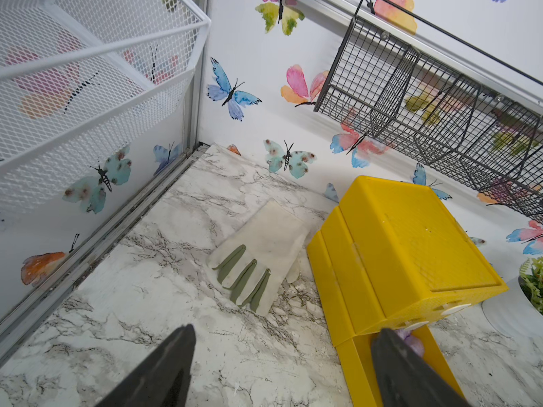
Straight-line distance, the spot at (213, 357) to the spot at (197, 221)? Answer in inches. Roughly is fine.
~10 in
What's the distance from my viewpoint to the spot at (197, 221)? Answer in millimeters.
It's roughly 495 mm from the lens.
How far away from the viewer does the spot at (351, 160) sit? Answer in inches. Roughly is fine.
I'd estimate 24 in.
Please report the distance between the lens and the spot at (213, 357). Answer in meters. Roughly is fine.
The camera is 0.35 m from the spot at (213, 357).
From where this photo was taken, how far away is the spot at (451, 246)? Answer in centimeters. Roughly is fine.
34 cm or so.
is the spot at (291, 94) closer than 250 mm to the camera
No
